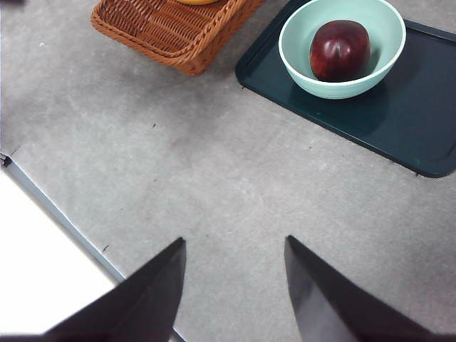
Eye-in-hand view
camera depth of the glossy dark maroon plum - 31.9 centimetres
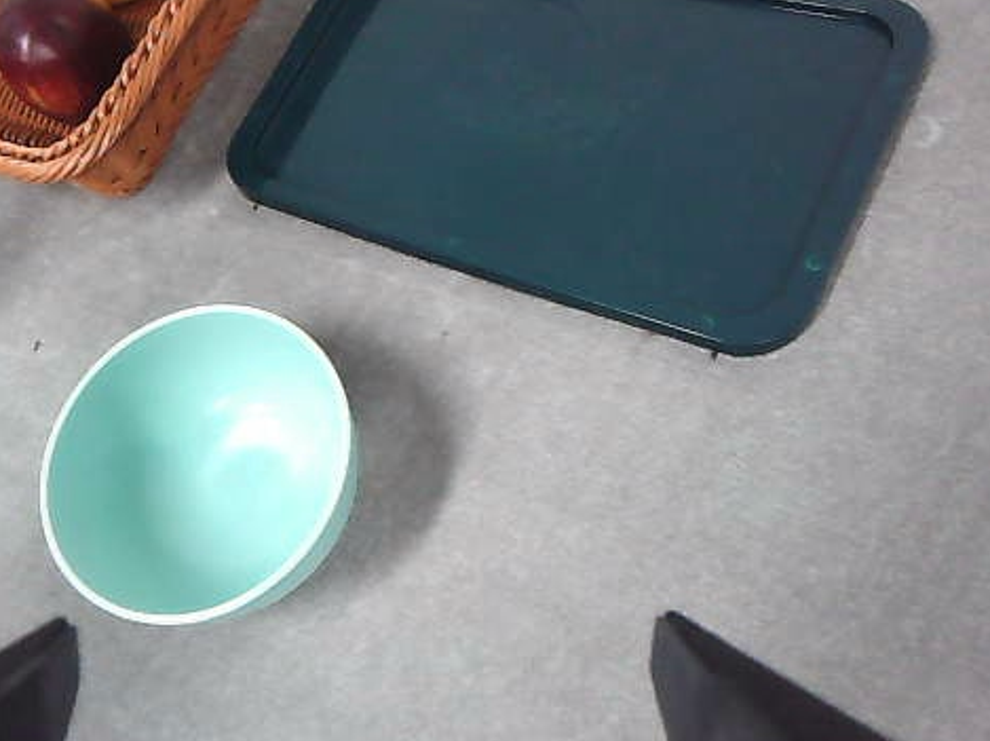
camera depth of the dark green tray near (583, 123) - 40.2 centimetres
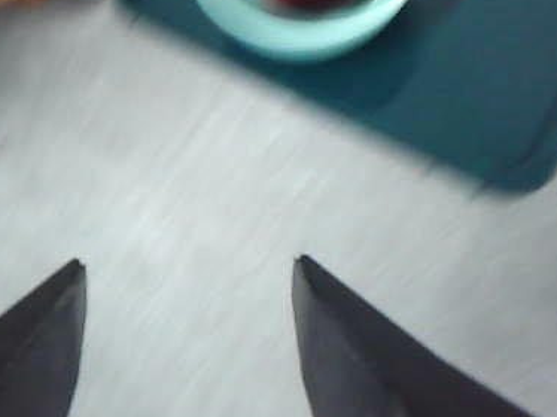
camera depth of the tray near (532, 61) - 34.5 centimetres
